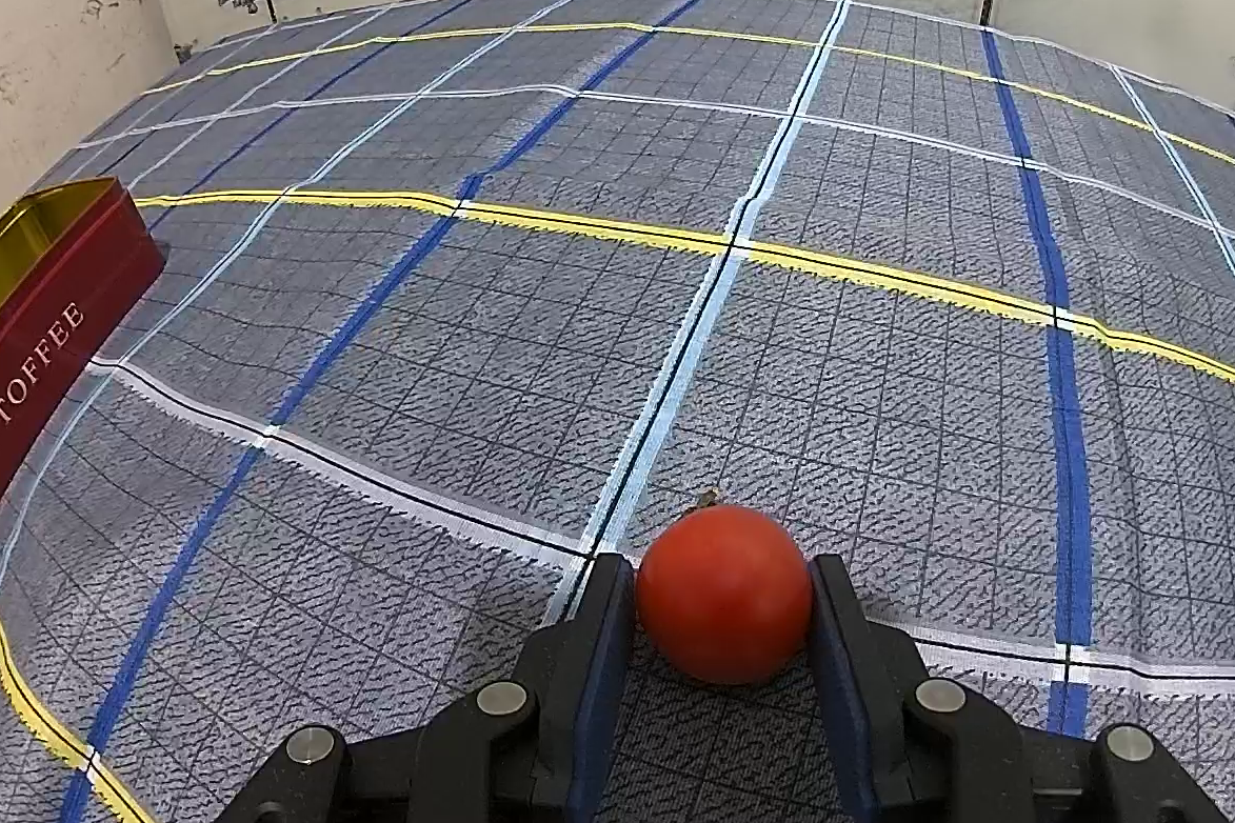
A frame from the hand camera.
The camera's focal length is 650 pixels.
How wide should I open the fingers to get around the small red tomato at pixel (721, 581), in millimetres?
That'd be about 31 millimetres.
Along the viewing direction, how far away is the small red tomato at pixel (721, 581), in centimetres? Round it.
Depth: 10 centimetres.
